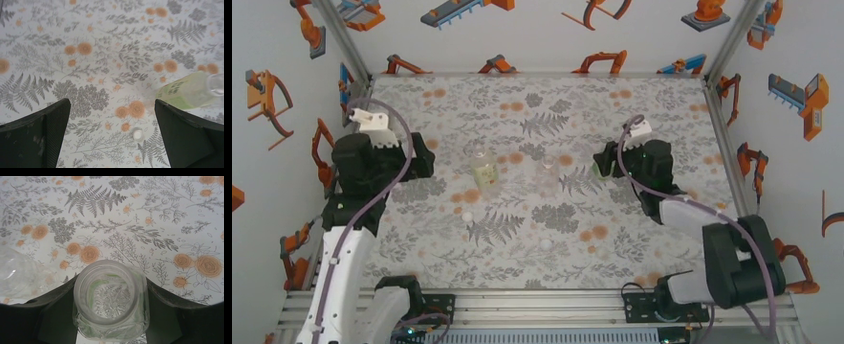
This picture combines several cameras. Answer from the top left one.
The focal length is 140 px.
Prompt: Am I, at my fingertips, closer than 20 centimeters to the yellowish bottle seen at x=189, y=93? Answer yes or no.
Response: Yes.

